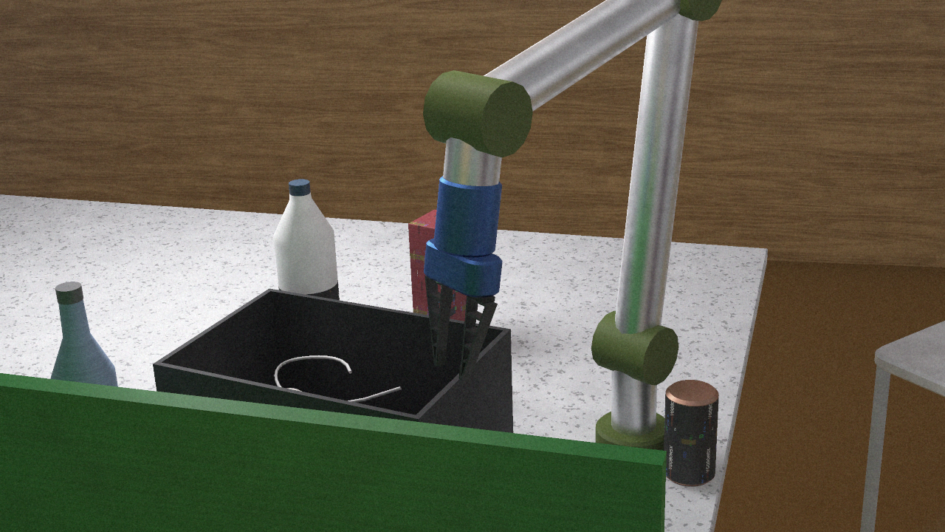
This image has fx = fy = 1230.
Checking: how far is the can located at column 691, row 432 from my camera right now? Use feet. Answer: About 5.0 ft.
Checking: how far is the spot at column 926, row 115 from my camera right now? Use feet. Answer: About 12.7 ft.
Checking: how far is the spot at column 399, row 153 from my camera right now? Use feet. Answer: About 14.0 ft.
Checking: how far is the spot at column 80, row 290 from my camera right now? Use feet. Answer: About 4.8 ft.
